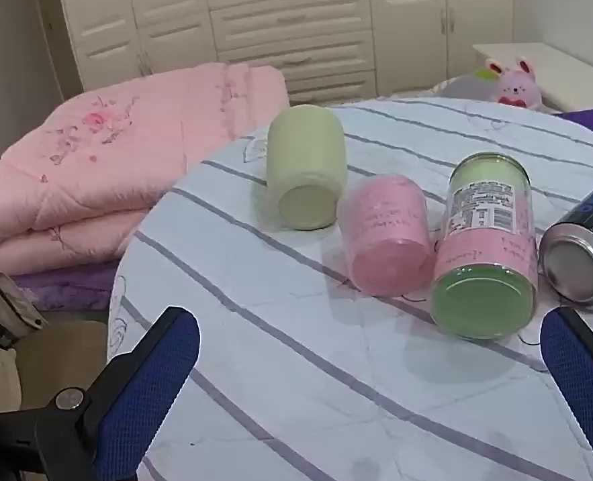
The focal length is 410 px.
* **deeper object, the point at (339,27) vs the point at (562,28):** The point at (339,27)
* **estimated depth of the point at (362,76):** 2.02 m
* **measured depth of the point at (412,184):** 0.29 m
